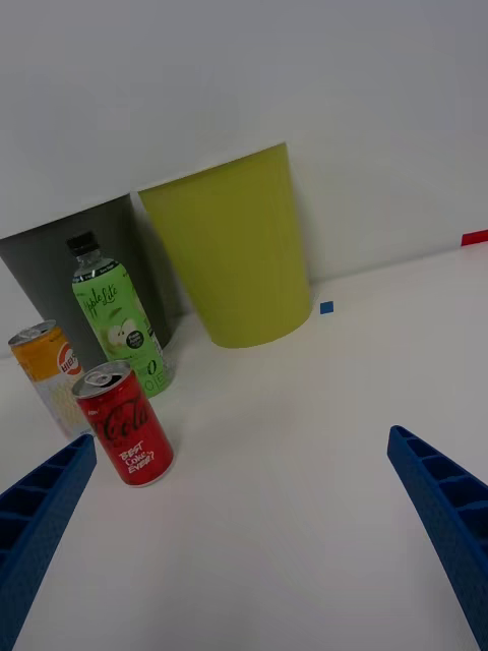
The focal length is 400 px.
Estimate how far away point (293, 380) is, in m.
0.432
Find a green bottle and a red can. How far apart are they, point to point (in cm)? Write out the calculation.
Green bottle: at (107, 297), depth ≈ 43.6 cm
Red can: at (114, 401), depth ≈ 31.6 cm
Difference across the image ≈ 10.2 cm
Depth difference = 43.6 - 31.6 = 12.0 cm
Total distance = √(difference across the image² + depth difference²) = √(10.2² + 12.0²) = 15.7 cm
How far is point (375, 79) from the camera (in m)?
0.518
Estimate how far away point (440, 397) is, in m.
0.343
